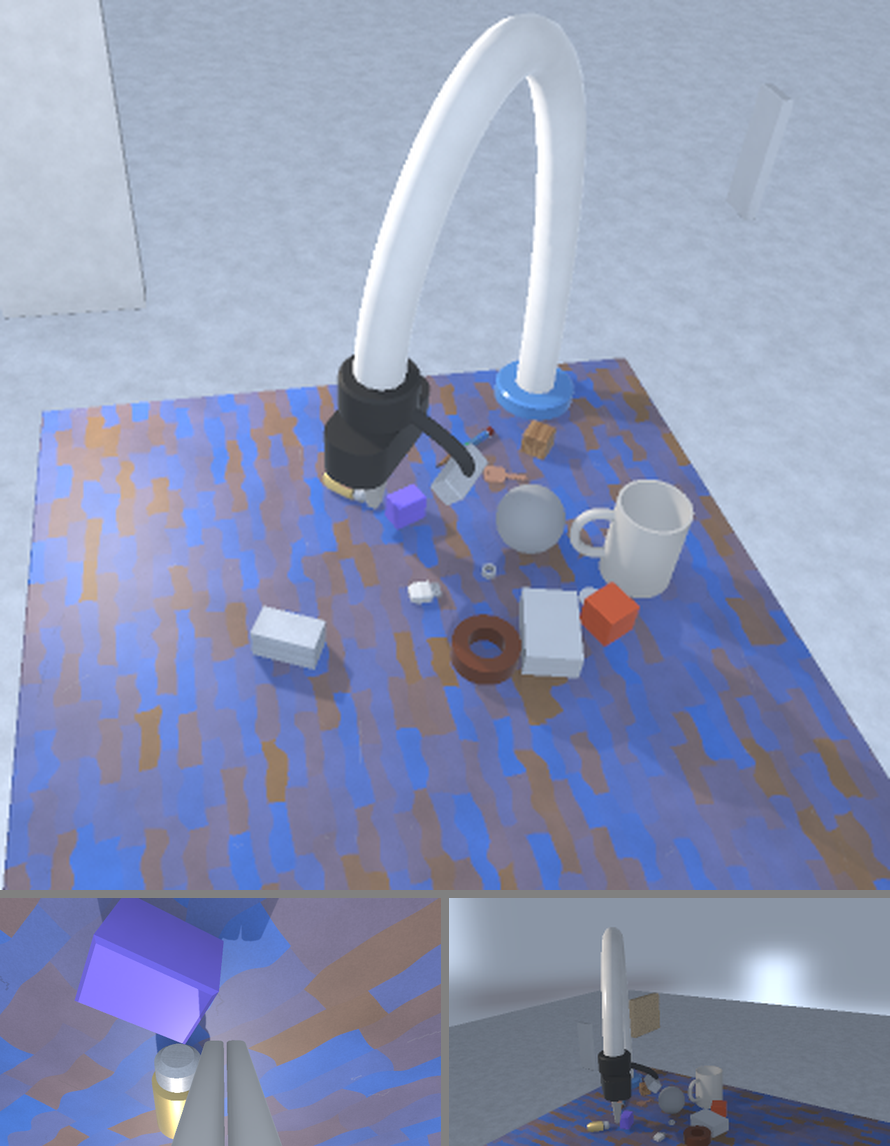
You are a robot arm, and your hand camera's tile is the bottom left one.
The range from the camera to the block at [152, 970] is 82 mm.
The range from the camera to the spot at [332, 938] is 107 mm.
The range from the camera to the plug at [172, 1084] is 127 mm.
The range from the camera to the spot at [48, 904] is 104 mm.
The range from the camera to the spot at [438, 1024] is 128 mm.
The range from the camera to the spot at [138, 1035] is 139 mm.
